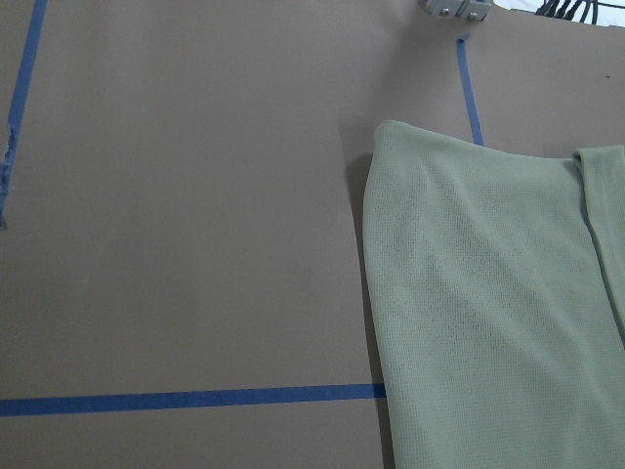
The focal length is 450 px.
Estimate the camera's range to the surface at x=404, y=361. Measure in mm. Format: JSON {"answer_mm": 336}
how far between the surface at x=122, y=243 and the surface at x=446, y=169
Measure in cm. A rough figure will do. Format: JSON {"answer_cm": 28}
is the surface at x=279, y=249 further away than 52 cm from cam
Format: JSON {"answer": false}
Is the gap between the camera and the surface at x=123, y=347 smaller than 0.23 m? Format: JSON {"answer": false}
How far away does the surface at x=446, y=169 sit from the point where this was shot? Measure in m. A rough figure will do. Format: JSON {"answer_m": 0.41}
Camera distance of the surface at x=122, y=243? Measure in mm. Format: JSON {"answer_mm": 327}
